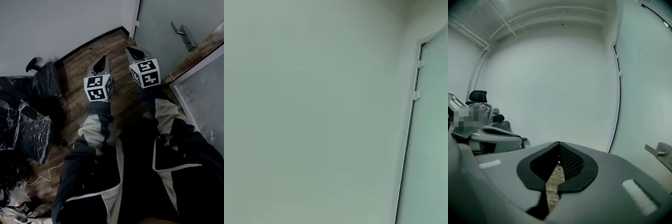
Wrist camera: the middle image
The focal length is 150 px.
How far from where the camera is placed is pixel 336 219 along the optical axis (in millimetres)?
758

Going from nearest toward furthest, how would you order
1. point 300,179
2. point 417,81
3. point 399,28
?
1. point 300,179
2. point 417,81
3. point 399,28

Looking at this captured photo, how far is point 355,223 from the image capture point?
2.566 feet

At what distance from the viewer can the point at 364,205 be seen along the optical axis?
833 mm

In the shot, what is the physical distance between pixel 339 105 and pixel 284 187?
0.526m

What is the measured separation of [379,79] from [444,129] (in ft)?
1.973

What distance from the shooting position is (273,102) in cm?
81.0

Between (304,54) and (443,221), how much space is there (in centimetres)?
122.5

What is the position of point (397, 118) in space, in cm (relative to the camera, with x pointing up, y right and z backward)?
(-3.0, 44.4, -108.7)

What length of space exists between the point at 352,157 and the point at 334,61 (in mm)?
601

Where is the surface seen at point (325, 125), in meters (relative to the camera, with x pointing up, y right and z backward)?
(-0.071, -0.056, -0.892)

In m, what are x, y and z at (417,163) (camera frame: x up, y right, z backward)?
(-0.312, 0.502, -0.828)

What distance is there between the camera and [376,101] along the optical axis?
108.2 centimetres

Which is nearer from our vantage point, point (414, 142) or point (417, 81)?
point (414, 142)

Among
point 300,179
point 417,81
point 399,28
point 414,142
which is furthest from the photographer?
point 399,28

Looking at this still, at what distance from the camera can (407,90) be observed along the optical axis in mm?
1123

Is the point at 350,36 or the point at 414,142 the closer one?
the point at 414,142

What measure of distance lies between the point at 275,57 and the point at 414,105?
917 millimetres

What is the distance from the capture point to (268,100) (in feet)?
2.630

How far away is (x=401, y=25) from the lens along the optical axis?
58.34 inches

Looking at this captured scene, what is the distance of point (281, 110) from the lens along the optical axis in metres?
0.816

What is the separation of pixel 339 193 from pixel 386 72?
948 mm
